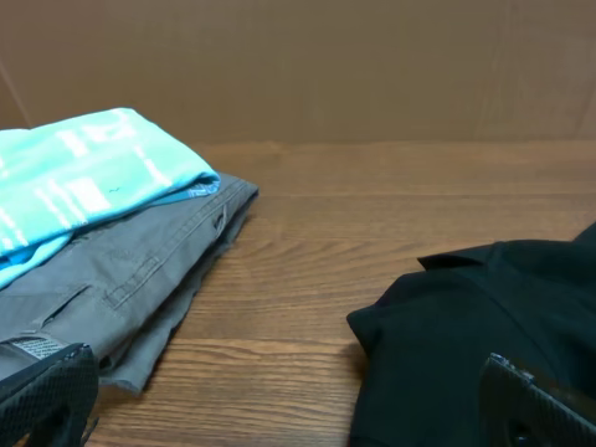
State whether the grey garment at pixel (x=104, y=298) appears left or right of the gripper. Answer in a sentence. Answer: In the photo, the grey garment at pixel (x=104, y=298) is found to the left of the gripper.
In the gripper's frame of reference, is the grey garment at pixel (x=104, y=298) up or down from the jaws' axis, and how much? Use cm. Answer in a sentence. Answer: In gripper coordinates, the vertical correction needed to align with the grey garment at pixel (x=104, y=298) is 7.4 cm down.
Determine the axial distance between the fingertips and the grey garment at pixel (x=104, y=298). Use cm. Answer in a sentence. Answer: The along-axis distance from the fingertips to the grey garment at pixel (x=104, y=298) works out to 12.7 cm.
